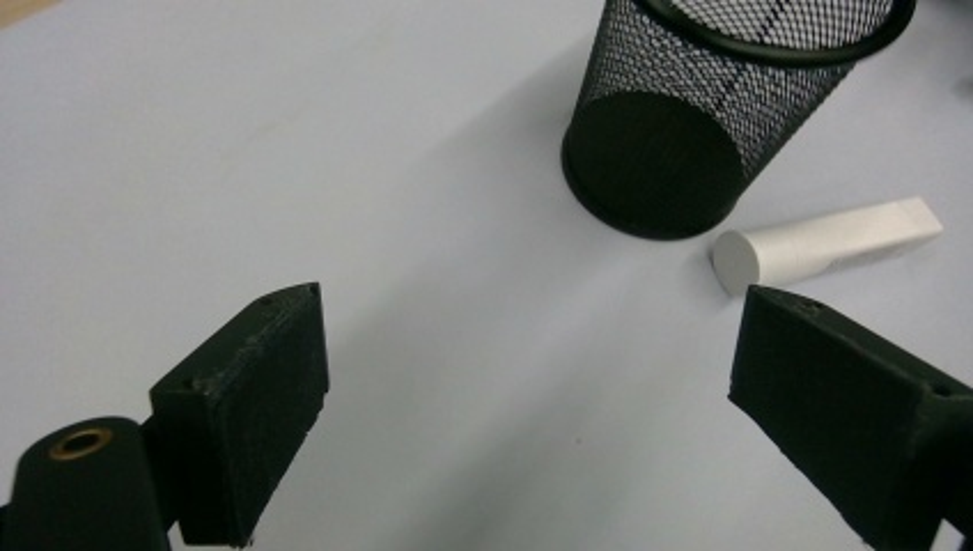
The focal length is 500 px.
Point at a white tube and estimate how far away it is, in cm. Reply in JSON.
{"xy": [774, 255], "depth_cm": 18.9}
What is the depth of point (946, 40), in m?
0.286
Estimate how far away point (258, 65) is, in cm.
26.4
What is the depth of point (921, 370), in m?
0.065
